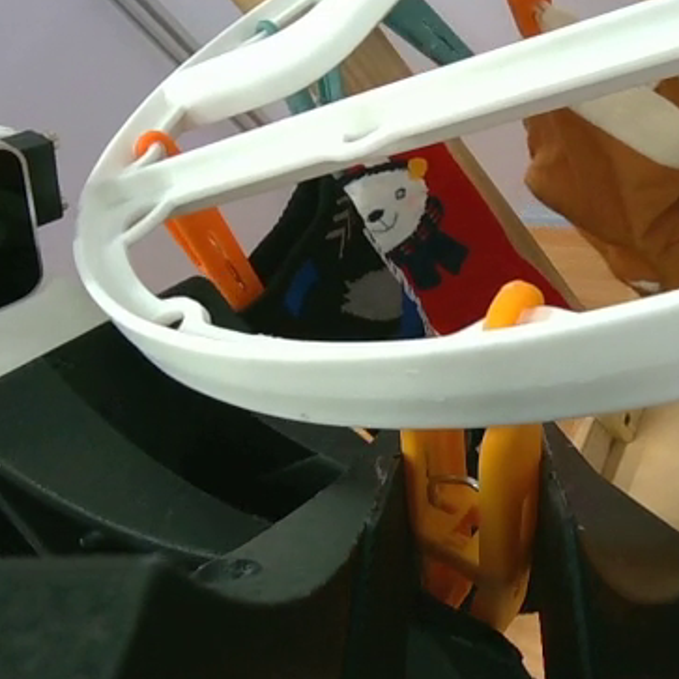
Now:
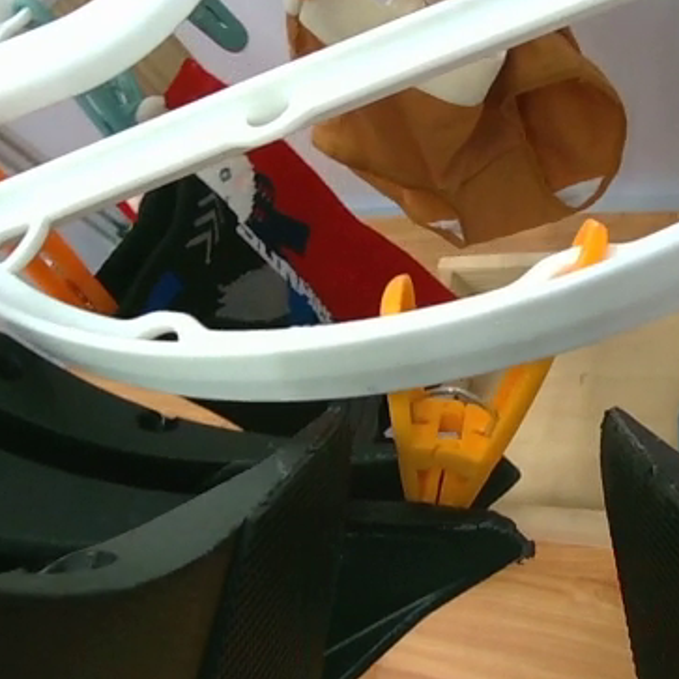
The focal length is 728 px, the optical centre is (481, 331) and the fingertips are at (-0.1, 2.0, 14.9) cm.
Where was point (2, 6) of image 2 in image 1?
[249, 27]
